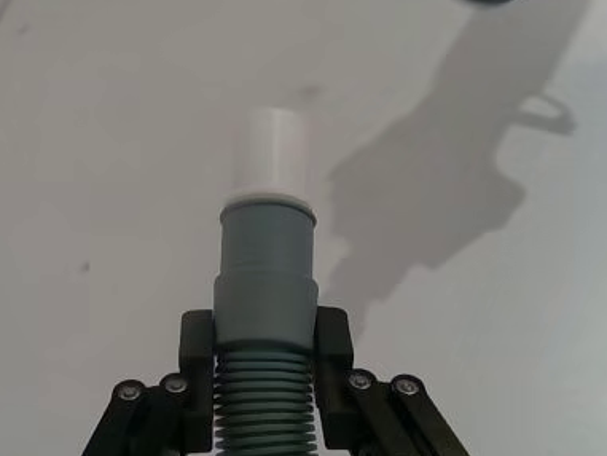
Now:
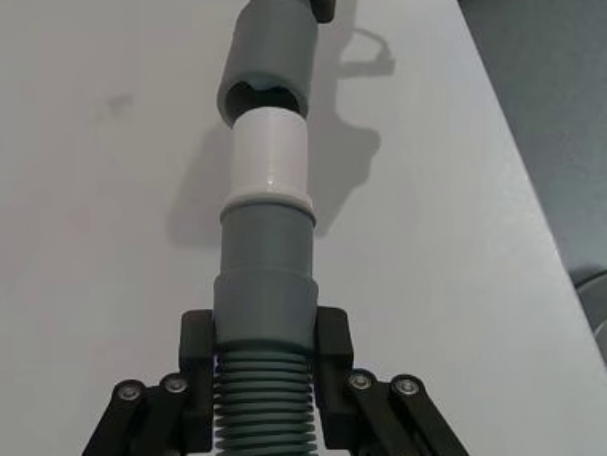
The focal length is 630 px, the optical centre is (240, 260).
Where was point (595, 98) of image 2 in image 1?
out of view
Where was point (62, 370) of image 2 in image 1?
hidden
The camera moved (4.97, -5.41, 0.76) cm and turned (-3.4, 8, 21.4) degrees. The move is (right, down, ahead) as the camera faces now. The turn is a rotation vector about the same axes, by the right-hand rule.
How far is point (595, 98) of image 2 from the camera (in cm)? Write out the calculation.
In image 1: out of view, so can't triangulate
Estimated depth ≈ 97.8 cm
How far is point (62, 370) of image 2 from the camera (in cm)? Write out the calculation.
In image 1: hidden, so can't triangulate
Estimated depth ≈ 30.6 cm
